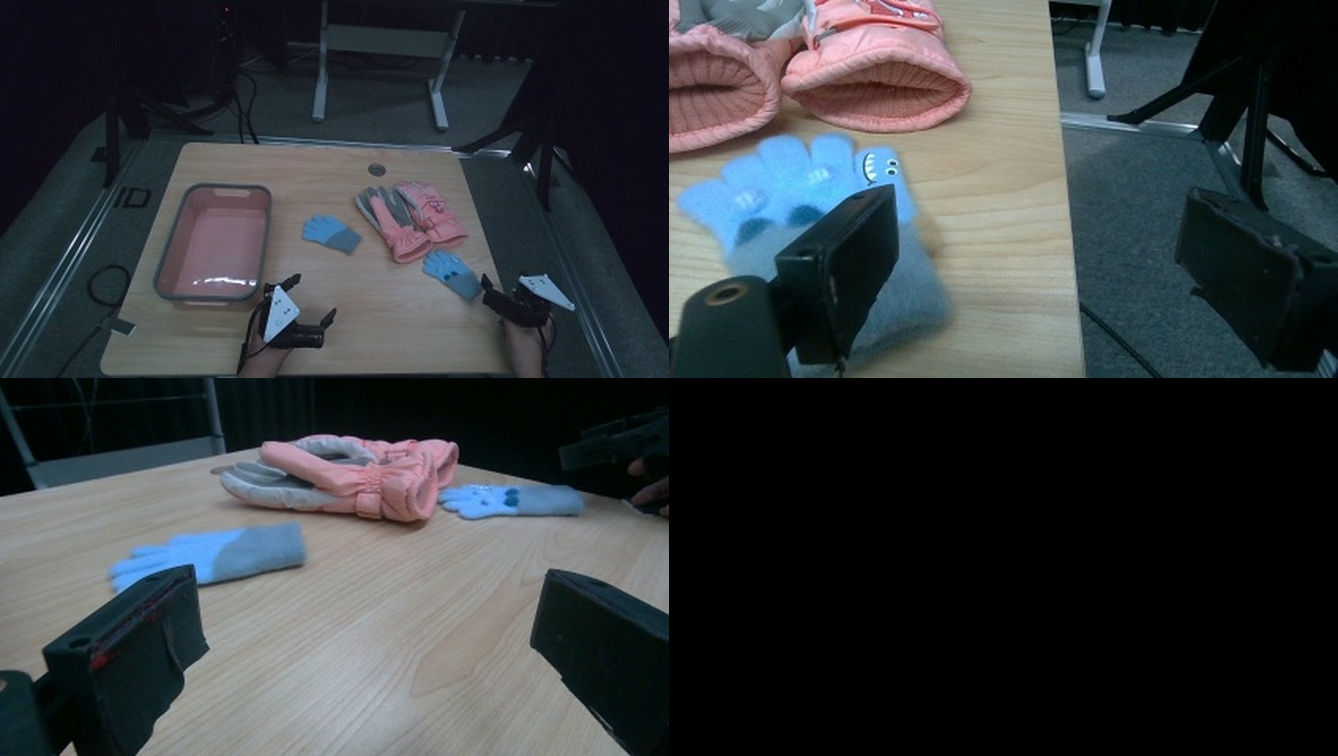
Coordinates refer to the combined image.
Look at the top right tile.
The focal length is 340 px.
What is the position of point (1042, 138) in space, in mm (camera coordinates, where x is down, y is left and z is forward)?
(-29, -23, 202)

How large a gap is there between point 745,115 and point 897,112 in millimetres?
75

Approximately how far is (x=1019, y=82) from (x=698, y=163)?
0.641 feet

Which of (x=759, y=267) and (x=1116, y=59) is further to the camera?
(x=1116, y=59)

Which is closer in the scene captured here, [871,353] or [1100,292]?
[871,353]

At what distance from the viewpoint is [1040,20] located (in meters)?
0.347

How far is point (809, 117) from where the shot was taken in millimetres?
205

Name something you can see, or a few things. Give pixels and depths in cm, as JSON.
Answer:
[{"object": "grey floor", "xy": [1174, 158], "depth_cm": 117.8}]

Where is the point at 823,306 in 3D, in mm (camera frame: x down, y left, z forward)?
(21, 32, 61)

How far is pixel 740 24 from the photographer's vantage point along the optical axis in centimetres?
20.8

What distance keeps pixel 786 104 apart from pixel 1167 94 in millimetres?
1255

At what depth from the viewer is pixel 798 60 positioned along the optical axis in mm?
183

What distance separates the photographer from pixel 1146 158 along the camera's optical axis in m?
1.170

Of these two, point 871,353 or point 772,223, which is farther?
point 772,223

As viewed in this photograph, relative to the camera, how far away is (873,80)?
0.179 m

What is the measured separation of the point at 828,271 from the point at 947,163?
125 millimetres

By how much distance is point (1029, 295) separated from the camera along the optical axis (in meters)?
0.131

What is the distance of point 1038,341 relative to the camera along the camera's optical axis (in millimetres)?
119
